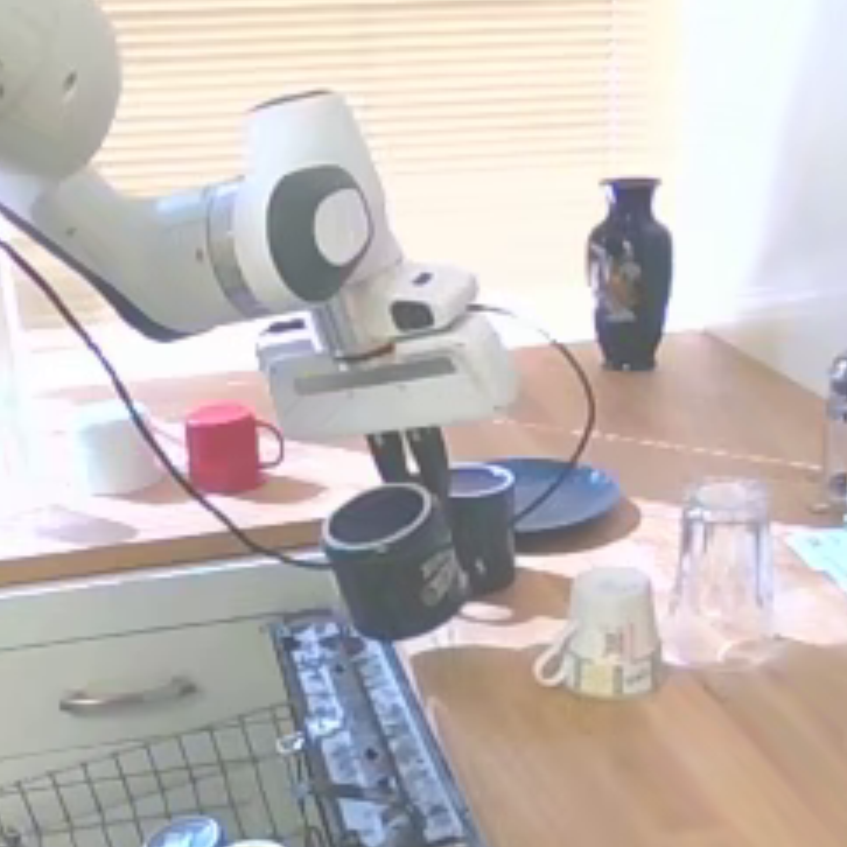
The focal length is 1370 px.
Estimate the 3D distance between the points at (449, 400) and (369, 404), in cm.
6.9
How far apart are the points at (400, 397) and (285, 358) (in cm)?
10.0
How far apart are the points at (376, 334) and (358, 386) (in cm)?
6.6
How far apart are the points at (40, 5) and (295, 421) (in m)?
0.455
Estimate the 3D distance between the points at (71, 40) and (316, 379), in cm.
40.1
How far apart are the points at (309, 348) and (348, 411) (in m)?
0.057
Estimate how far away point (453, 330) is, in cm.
97.5
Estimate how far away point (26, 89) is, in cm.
68.6
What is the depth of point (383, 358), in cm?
102.2
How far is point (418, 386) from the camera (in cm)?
102.1
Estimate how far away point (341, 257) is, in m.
0.905
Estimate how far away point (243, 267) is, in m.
0.889
